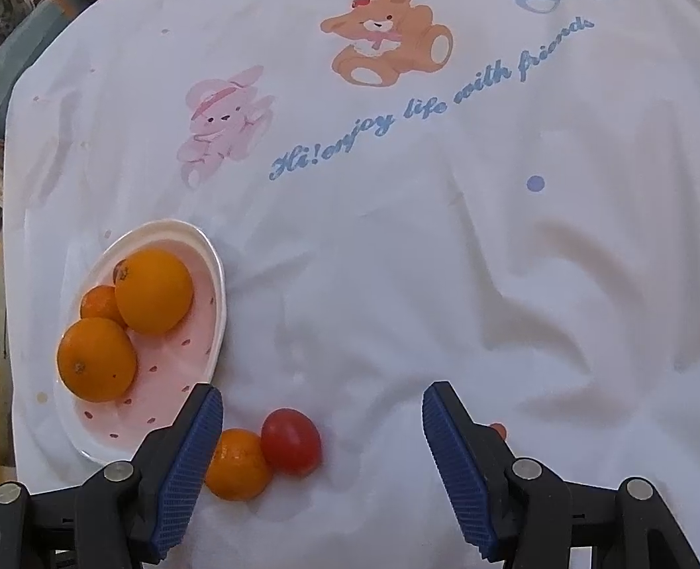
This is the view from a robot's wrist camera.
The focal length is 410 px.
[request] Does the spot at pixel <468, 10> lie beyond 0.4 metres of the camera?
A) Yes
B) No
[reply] B)
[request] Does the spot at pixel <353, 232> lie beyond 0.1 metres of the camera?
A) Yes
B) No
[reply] A)
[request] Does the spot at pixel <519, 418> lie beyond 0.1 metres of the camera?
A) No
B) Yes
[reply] B)
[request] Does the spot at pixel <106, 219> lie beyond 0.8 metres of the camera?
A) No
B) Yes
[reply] A)
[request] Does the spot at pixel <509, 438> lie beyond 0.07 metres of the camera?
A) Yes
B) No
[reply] A)
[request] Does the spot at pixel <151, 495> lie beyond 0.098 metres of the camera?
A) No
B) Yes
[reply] A)
